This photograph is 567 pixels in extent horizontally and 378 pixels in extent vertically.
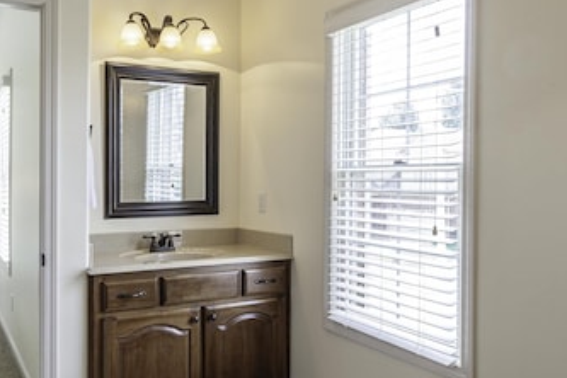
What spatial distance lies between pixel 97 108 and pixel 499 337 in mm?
2265

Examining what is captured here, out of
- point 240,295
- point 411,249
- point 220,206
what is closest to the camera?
point 411,249

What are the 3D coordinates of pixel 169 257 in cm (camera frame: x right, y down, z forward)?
(-66, 39, 299)

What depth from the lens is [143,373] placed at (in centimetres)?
257

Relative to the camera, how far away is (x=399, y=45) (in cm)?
241

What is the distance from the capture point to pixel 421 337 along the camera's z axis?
2289mm

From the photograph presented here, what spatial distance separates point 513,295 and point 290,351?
142 centimetres

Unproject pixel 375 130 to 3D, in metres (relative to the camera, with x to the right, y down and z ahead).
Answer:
(0.40, -0.26, 2.51)

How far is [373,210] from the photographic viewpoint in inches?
98.8

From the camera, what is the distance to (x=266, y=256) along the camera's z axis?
300 centimetres

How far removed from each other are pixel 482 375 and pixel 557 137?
0.89 metres

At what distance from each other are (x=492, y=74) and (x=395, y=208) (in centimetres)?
67

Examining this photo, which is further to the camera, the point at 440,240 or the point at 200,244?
the point at 200,244

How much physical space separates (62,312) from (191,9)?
196cm

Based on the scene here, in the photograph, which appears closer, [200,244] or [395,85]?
[395,85]

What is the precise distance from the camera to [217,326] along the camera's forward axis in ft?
9.18

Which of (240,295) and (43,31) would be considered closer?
(43,31)

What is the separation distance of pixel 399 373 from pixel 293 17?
1.91m

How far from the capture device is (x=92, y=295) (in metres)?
2.44

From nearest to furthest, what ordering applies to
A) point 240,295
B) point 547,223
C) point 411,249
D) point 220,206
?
point 547,223, point 411,249, point 240,295, point 220,206

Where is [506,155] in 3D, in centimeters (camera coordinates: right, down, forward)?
(77, -12, 202)

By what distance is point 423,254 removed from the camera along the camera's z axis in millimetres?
2286

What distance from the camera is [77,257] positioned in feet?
7.98
